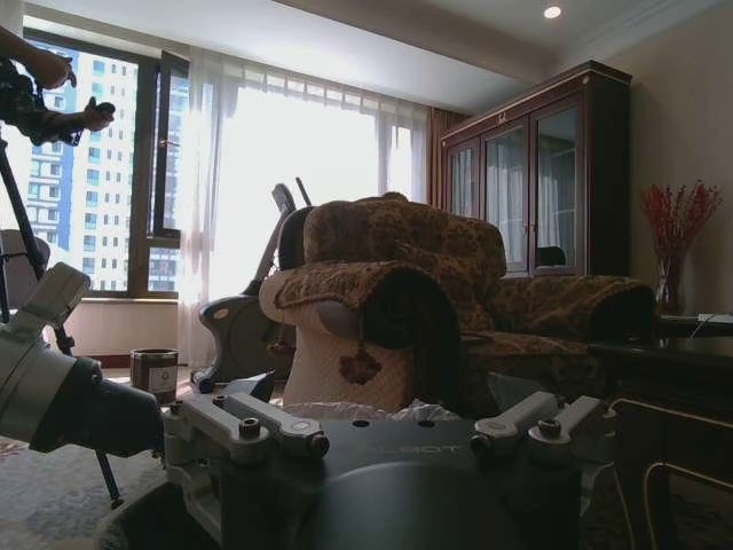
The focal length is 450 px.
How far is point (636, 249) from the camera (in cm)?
277.8
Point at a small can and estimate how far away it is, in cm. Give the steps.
Location: (154, 367)
Opposite edges: (131, 376), (176, 376)
Apparent size = 176 - 131 = 45 px
Physical size ≈ 19.7 cm
Distance = focal length * physical size / apparent size = 450 * 19.7 / 45 = 197.0 cm
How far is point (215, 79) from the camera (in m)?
3.210
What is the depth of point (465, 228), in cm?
196.0
